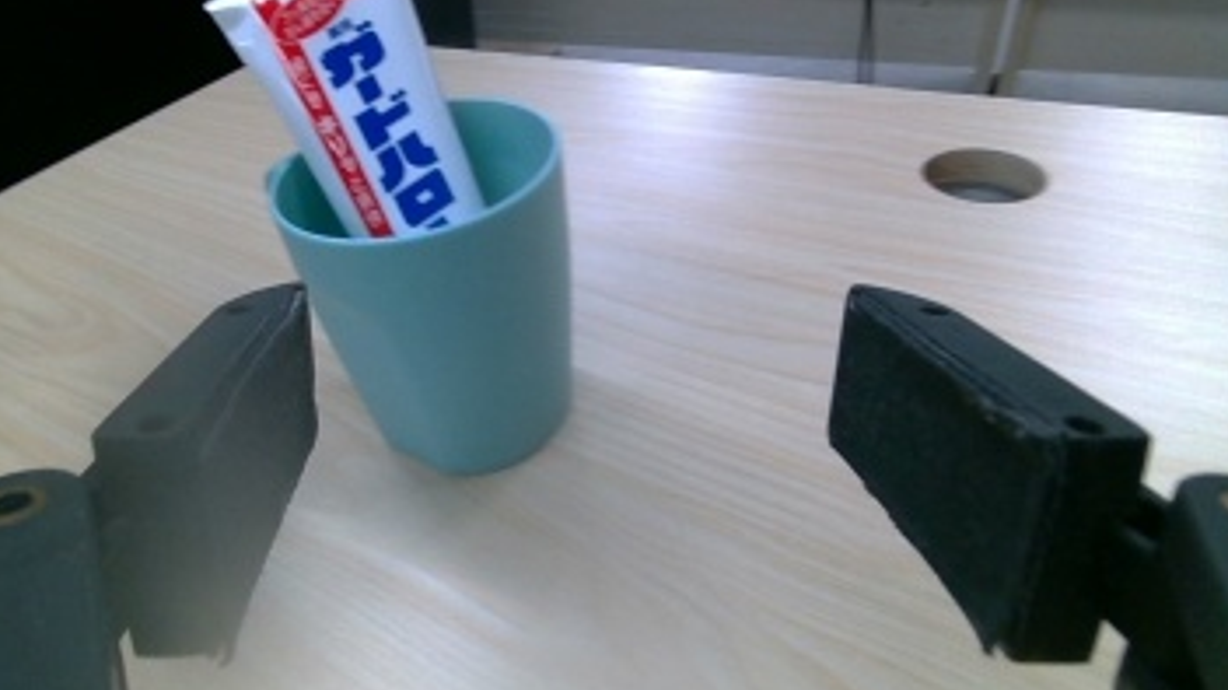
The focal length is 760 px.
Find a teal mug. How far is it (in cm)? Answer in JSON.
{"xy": [442, 302], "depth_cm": 20.2}
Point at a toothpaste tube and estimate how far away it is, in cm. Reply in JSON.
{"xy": [320, 26], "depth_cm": 22.5}
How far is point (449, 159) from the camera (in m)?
0.24
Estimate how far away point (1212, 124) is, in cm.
34.3
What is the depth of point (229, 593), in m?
0.07
